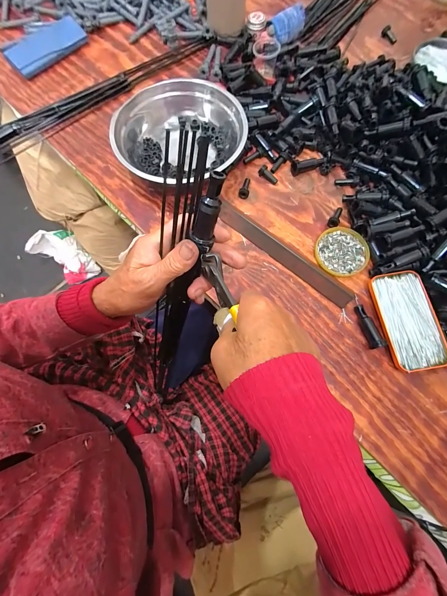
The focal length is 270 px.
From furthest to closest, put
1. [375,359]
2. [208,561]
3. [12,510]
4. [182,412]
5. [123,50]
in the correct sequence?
[208,561] → [123,50] → [182,412] → [375,359] → [12,510]

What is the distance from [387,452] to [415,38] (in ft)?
2.81

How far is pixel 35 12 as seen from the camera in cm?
60.7

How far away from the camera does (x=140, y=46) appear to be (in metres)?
0.59

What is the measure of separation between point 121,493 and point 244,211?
419 millimetres

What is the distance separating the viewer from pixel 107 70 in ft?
1.84

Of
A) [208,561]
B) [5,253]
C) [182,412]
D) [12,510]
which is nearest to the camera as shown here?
[12,510]

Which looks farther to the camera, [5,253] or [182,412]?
[5,253]

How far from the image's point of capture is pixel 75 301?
0.28 meters

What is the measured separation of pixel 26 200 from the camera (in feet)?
4.31

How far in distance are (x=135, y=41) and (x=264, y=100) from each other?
34.3cm

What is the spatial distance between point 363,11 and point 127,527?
104.1cm

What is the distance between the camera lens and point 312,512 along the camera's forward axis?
12.9 centimetres

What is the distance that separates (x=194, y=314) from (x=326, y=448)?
1.370ft

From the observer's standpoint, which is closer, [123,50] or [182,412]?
[182,412]

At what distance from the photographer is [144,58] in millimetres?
566

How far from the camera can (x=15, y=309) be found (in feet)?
1.01

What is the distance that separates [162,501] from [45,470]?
257 mm

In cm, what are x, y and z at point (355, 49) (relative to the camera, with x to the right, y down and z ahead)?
(29.2, -55.1, 59.0)

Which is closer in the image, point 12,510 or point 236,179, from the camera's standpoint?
point 12,510

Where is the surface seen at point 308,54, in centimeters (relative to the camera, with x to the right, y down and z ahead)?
(17.9, -51.3, 56.0)

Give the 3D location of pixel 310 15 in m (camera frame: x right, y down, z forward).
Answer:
(0.199, -0.646, 0.607)

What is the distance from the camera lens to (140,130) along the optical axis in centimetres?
49.4
